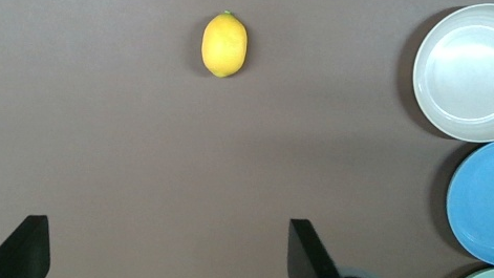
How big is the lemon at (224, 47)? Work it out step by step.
Physical size ≈ 8.9 cm
Edge pixels: (224, 13), (224, 77)
Apparent size = 77 - 13 = 64 px
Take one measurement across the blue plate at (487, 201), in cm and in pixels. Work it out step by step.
Physical size ≈ 17.7 cm
Edge pixels: (487, 145), (487, 261)
Apparent size = 261 - 145 = 116 px
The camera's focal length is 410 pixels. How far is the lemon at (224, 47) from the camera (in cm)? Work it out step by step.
Distance = focal length × physical size / apparent size = 410 × 8.9 / 64 = 57.0 cm
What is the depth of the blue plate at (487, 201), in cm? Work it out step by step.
Distance = focal length × physical size / apparent size = 410 × 17.7 / 116 = 62.6 cm
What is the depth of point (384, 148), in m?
0.616
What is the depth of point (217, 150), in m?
0.625
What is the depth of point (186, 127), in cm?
62.3
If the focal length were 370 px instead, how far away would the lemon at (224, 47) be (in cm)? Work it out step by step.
Distance = focal length × physical size / apparent size = 370 × 8.9 / 64 = 51.5 cm
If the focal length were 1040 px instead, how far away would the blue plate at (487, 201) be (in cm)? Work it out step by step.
Distance = focal length × physical size / apparent size = 1040 × 17.7 / 116 = 158.7 cm
